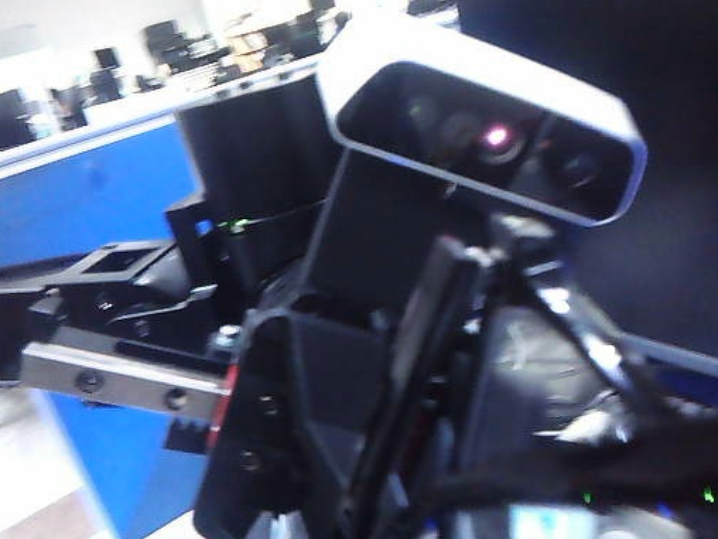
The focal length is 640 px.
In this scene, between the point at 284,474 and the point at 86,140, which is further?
the point at 86,140

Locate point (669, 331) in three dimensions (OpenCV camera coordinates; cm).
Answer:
(25.2, 5.0, 53.3)

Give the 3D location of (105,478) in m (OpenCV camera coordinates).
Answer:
(-0.289, 0.238, 0.728)

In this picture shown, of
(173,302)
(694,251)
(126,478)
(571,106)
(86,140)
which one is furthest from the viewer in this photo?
(126,478)

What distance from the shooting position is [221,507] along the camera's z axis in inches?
6.18

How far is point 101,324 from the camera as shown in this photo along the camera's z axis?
0.25 metres

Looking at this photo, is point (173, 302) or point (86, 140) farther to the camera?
point (86, 140)

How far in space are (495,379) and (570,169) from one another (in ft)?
0.17

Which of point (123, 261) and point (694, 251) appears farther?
point (694, 251)

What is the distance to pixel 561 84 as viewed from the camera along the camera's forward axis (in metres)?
0.15

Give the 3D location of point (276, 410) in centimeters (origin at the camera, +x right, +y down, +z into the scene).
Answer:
(-2.0, 3.3, 15.2)

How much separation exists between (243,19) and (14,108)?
2.66m

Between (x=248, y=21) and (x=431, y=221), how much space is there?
6.06m

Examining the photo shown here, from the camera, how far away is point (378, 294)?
16.7cm

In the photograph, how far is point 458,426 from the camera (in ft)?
0.49

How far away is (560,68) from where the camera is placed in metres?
0.49

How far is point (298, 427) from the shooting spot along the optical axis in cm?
14.0

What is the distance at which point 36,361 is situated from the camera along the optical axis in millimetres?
152

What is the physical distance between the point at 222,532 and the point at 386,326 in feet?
0.21

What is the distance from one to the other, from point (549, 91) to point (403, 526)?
0.311ft

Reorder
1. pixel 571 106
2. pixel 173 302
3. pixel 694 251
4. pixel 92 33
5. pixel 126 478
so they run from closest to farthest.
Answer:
pixel 571 106 < pixel 173 302 < pixel 694 251 < pixel 126 478 < pixel 92 33

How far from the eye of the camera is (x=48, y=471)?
2.35 meters

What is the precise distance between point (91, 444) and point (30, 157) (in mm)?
320
